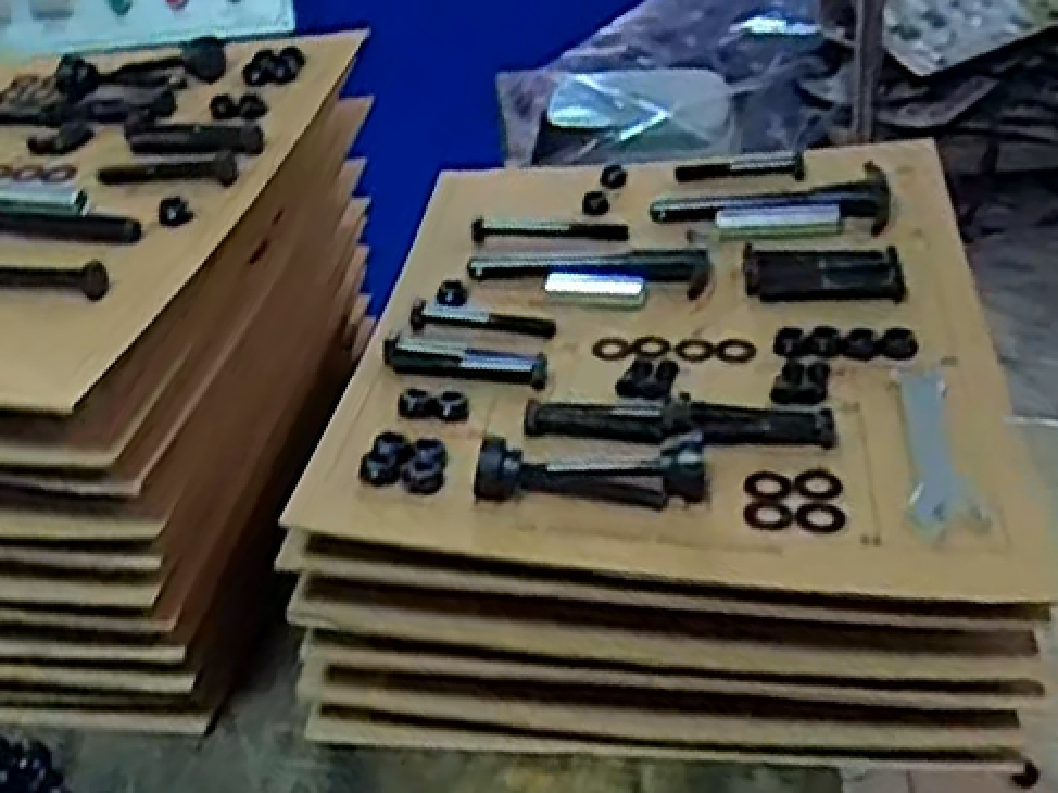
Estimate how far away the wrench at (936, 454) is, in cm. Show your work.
Edges: (903, 370), (952, 528)
Actual size across the view ≈ 7.2 cm
Size in pixels = sqrt((952 - 903)^2 + (528 - 370)^2) = 165 px
Focal length ≈ 1290 px
Distance from the camera = focal length * actual size / size in pixels = 1290 * 7.2 / 165 = 56.3 cm
